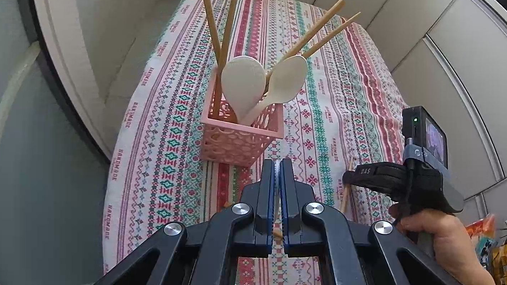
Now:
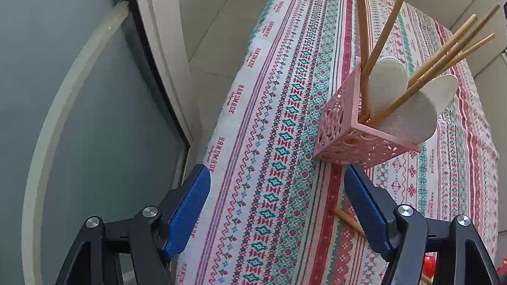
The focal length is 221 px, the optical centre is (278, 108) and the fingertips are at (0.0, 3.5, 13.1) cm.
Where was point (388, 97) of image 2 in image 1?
[247, 92]
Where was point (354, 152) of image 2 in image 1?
[228, 148]
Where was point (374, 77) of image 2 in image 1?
[229, 77]
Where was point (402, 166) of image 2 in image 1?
[297, 158]
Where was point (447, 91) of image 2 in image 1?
[290, 75]
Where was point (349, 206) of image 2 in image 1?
[242, 201]
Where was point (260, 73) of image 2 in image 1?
[151, 89]
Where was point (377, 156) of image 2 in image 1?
[250, 149]
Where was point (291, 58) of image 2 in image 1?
[180, 72]
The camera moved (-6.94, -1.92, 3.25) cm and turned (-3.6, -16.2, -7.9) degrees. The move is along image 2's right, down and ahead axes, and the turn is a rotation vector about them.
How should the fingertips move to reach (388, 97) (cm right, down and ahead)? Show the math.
Match in image 1: (247, 92)
Lens distortion: too large to triangulate
Estimated depth ≈ 19.1 cm
Right of the camera ≈ 10.4 cm
Down from the camera ≈ -1.1 cm
From the fingertips = (right, down, depth) − fingertips = (10.4, -1.1, 19.1) − (0.0, 3.5, 13.1) = (10.4, -4.6, 6.0) cm
Is that point where the fingertips would close? no
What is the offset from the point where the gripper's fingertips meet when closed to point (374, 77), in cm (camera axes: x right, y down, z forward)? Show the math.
Match in image 1: (229, 77)
Lens distortion: too large to triangulate
Estimated depth ≈ 18.6 cm
Right of the camera ≈ 8.8 cm
Down from the camera ≈ -2.8 cm
From the fingertips = (right, down, depth) − fingertips = (8.8, -2.8, 18.6) − (0.0, 3.5, 13.1) = (8.8, -6.3, 5.5) cm
Is that point where the fingertips would close? no
